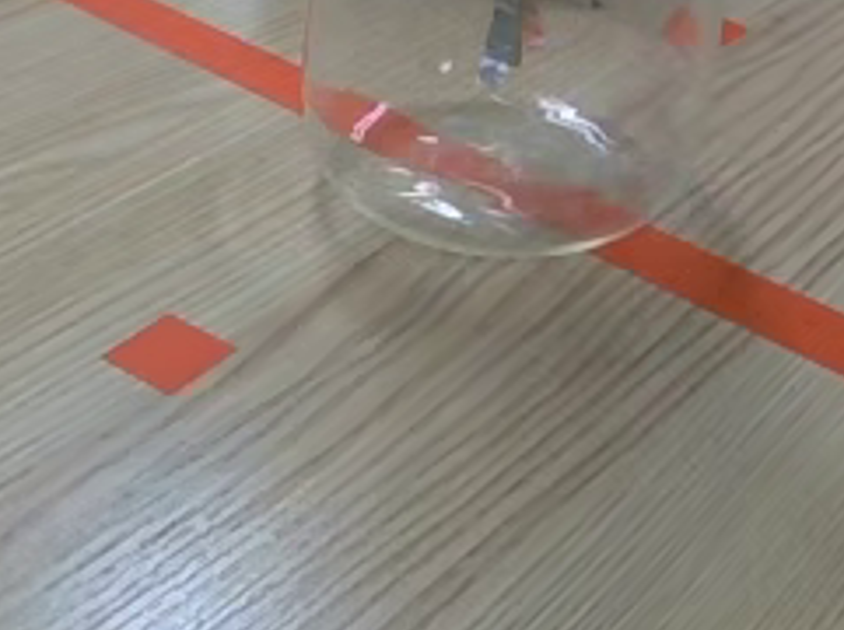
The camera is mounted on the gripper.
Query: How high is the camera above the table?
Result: 18.1 centimeters.
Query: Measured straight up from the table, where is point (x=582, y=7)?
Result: 6.6 centimeters.
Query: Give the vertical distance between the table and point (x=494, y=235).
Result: 1.5 centimeters.
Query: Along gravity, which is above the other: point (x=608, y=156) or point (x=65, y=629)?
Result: Point (x=608, y=156).
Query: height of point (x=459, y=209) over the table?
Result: 2.1 centimeters.
